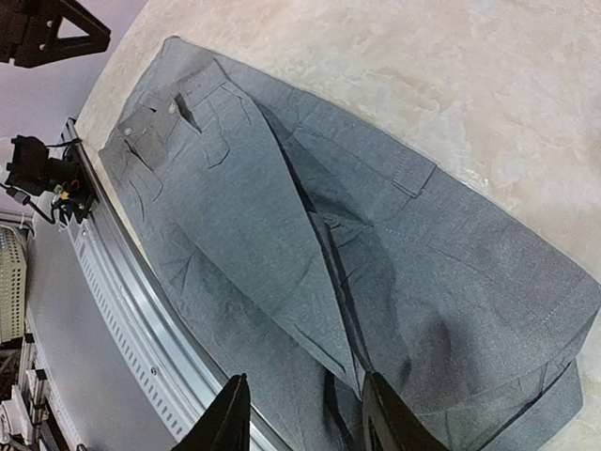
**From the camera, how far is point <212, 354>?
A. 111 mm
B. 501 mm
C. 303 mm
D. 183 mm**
C. 303 mm

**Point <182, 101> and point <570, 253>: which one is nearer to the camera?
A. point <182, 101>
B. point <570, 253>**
B. point <570, 253>

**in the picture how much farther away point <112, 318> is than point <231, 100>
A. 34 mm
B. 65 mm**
B. 65 mm

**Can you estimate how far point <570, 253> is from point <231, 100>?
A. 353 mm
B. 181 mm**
A. 353 mm

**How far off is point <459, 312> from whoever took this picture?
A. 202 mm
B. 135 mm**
A. 202 mm

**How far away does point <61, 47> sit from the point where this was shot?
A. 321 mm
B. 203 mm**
B. 203 mm

